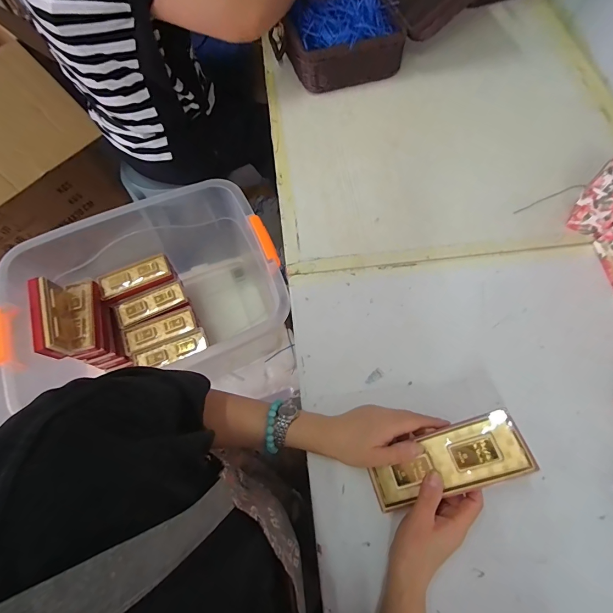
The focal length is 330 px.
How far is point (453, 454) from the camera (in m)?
0.355
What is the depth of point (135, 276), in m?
0.821
